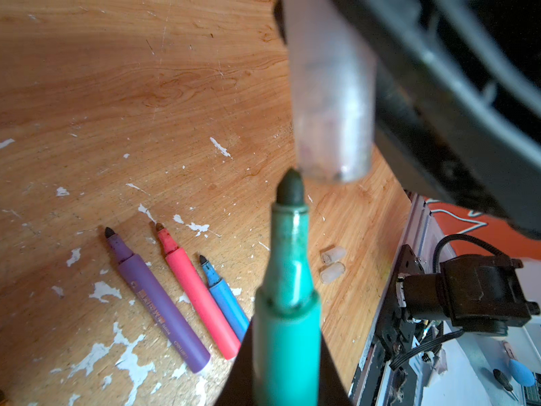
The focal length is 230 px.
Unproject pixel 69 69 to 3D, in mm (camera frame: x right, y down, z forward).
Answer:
(-168, -105, 193)

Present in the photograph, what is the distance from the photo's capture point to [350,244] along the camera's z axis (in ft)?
1.12

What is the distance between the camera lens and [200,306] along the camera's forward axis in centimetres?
18.8

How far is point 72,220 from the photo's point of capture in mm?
166

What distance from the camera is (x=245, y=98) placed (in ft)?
1.00

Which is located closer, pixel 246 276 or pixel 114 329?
pixel 114 329

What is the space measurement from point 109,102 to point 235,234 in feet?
0.52

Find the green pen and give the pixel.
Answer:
(287,281)

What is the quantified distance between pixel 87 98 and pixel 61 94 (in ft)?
0.05

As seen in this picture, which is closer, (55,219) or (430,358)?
(55,219)

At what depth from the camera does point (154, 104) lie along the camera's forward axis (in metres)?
0.23

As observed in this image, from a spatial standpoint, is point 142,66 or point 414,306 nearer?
point 142,66

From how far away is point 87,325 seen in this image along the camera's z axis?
0.16 metres

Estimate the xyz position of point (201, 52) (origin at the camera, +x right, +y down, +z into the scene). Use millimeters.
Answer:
(-86, -177, 283)

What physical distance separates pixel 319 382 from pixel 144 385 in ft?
0.50

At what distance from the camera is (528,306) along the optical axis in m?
0.24

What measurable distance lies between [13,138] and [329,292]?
317mm

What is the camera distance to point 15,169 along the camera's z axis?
157mm

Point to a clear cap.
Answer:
(332, 105)
